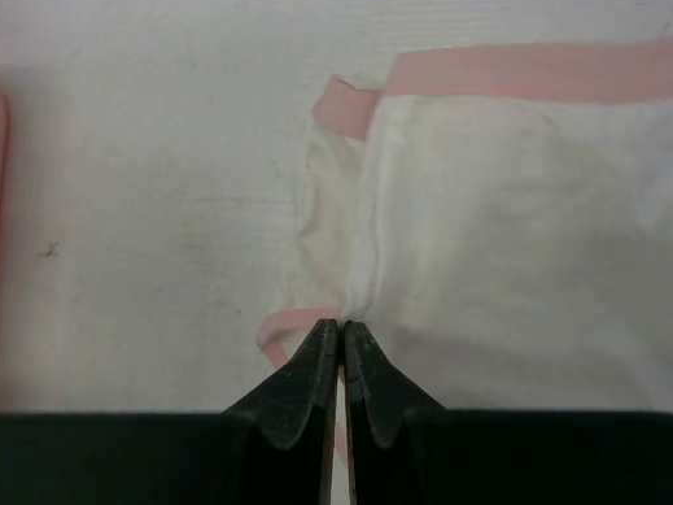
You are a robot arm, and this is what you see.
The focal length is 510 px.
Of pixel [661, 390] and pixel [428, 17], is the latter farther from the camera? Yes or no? Yes.
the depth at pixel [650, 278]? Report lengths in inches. 6.0
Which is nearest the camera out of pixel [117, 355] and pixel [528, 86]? pixel [528, 86]
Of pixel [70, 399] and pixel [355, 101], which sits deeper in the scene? pixel [70, 399]
